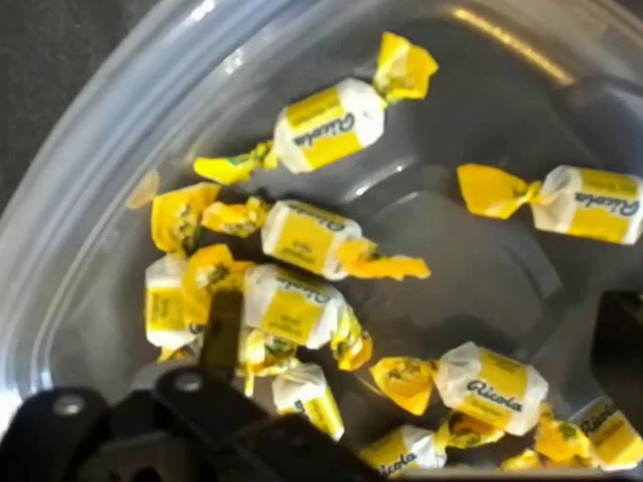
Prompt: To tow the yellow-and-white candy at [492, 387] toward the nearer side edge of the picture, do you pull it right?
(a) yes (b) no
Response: a

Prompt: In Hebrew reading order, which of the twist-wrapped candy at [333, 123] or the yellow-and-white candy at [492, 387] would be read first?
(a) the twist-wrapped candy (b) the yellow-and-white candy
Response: b

